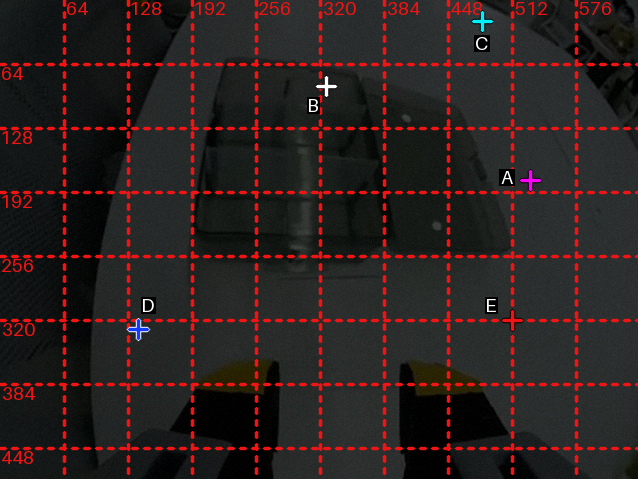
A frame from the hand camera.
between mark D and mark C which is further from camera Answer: mark C
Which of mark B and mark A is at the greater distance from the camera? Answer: mark A
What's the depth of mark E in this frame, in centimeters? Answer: 23.0 centimeters
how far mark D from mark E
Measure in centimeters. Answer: 28.5 centimeters
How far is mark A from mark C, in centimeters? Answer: 52.0 centimeters
